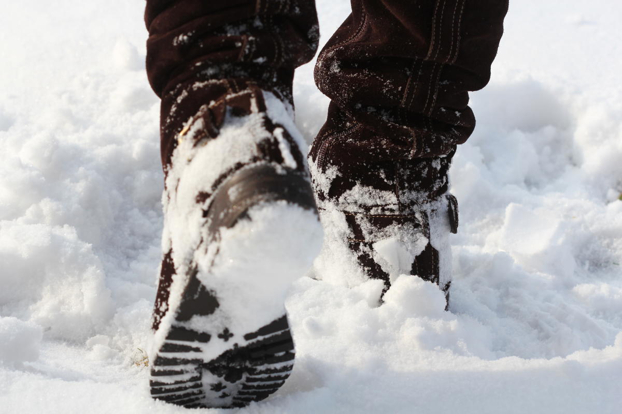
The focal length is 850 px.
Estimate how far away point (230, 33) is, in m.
0.620
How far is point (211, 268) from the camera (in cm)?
57.1
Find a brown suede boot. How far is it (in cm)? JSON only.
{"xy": [232, 251], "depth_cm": 55.1}
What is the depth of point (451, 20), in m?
0.768
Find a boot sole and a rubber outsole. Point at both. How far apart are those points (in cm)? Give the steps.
Boot sole: pixel (207, 349), depth ≈ 61.3 cm
Rubber outsole: pixel (223, 370), depth ≈ 63.3 cm
Offset across the image ≈ 2.1 cm
Depth offset = 63.3 - 61.3 = 2.0 cm
Total distance = sqrt(offset across the image^2 + depth offset^2) = sqrt(2.1^2 + 2.0^2) = 2.9 cm
